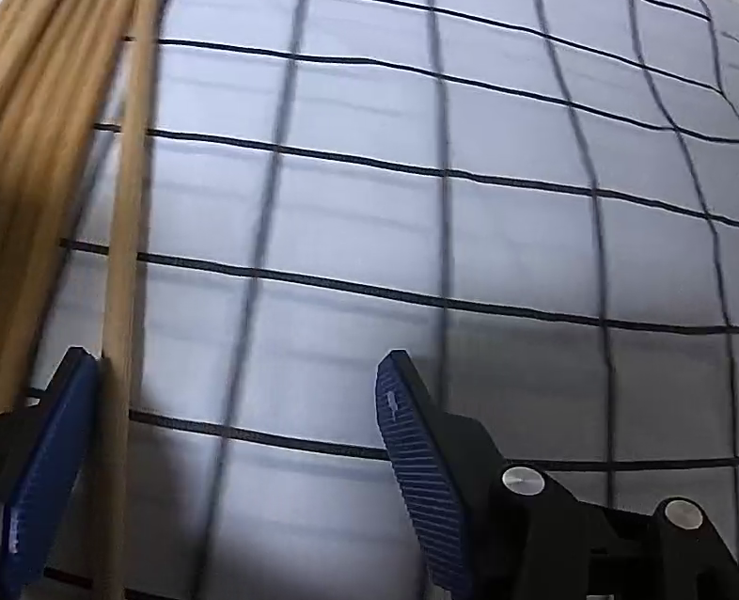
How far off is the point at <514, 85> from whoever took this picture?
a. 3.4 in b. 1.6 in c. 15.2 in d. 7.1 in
d. 7.1 in
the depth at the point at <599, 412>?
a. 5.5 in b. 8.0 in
a. 5.5 in
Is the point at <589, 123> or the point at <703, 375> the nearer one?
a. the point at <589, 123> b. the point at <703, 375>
b. the point at <703, 375>
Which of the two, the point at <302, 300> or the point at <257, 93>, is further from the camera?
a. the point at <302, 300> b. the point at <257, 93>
b. the point at <257, 93>
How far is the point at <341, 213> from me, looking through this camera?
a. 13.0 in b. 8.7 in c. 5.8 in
c. 5.8 in
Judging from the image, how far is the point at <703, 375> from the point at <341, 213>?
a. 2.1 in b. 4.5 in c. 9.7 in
b. 4.5 in
